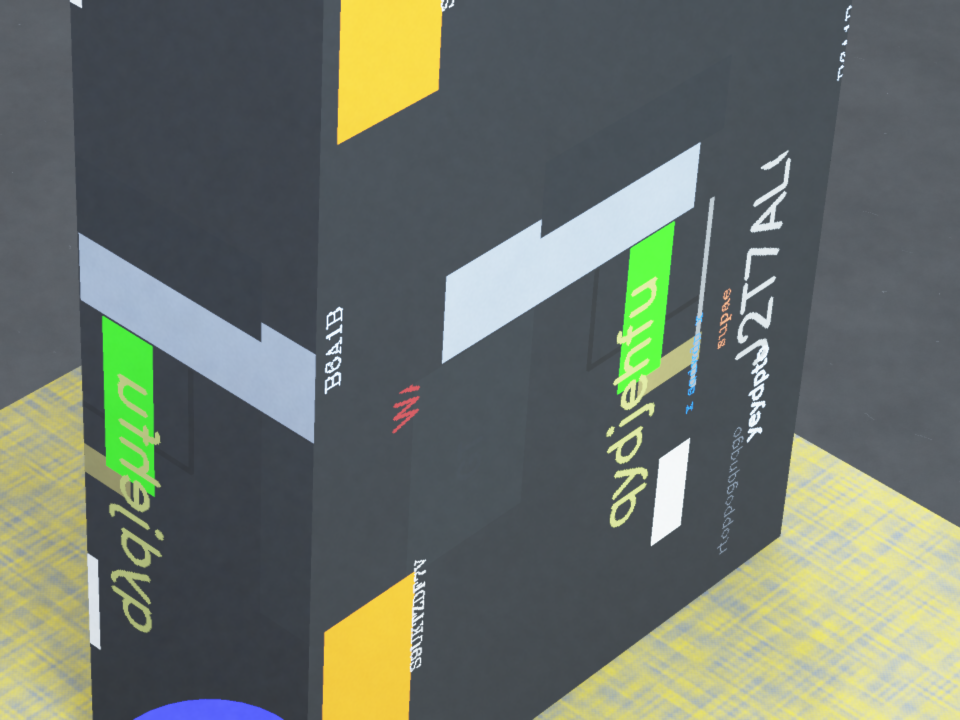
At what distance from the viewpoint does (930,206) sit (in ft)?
7.75

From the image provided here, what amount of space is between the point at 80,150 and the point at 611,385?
0.393ft

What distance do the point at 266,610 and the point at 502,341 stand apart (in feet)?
0.21

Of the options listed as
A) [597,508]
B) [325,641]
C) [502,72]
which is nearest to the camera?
[502,72]

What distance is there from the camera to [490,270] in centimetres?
58.0

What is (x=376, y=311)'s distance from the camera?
0.56m

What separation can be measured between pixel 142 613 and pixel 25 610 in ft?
0.23

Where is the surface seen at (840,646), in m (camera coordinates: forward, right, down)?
(0.691, 0.076, 0.061)

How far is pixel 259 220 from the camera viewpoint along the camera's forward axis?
54.4cm

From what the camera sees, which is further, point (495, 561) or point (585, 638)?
point (585, 638)

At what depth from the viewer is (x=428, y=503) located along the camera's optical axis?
0.60m

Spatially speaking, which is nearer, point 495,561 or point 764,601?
point 495,561

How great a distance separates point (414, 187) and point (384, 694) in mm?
114

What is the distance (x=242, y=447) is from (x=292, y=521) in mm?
16

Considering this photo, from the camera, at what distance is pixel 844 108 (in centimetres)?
246.2

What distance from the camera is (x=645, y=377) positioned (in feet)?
2.10

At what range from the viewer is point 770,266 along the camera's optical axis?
65.9 centimetres

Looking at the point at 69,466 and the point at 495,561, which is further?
the point at 69,466

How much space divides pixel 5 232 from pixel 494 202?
5.713 ft

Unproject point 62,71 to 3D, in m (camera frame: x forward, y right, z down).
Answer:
(2.451, -0.313, -0.216)

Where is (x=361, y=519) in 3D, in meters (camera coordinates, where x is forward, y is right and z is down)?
(0.584, -0.021, 0.028)

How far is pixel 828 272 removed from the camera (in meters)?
2.29

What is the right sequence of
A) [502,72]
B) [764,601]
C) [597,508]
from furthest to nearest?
[764,601] > [597,508] > [502,72]
